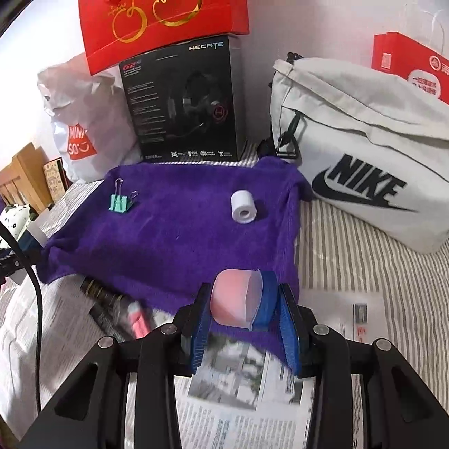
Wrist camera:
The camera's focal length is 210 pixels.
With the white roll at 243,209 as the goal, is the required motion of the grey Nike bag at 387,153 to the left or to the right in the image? left
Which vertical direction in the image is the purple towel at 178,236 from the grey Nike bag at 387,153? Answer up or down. down
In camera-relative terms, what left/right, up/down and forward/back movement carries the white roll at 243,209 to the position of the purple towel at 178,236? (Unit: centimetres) 8.2 cm left, 3.2 cm down and 0.3 cm forward
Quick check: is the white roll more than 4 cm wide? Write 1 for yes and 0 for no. 0
